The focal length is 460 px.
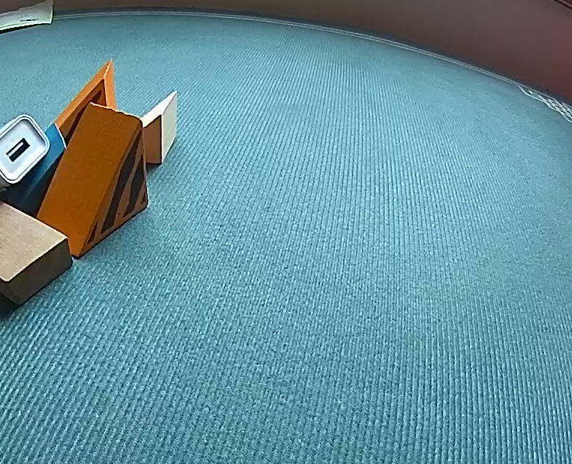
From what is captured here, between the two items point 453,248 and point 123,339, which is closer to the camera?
point 123,339

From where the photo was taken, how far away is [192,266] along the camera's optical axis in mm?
164

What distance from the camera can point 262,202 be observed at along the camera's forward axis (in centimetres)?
20.0

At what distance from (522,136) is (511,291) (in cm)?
20.9

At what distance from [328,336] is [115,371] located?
0.225 ft

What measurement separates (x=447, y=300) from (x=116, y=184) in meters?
0.132

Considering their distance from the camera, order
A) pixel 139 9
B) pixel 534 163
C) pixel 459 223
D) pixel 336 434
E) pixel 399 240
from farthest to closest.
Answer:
pixel 139 9, pixel 534 163, pixel 459 223, pixel 399 240, pixel 336 434

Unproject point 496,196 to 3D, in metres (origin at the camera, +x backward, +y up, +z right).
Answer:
(-0.247, 0.027, 0.120)

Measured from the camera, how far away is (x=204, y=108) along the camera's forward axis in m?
0.270

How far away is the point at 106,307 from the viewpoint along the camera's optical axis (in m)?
0.144

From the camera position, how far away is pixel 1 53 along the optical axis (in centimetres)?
36.3

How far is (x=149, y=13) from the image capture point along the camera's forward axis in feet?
1.541

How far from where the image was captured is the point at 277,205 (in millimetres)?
200

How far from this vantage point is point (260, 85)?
1.015ft

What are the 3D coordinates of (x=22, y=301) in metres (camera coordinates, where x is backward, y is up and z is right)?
(-0.138, -0.020, -0.089)

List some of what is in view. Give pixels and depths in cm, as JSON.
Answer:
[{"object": "white charger", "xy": [2, 160], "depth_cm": 15.9}, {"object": "brown block", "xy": [2, 246], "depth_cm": 14.3}, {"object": "orange wedge", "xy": [96, 178], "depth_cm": 16.4}]

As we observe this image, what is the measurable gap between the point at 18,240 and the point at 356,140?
7.33 inches
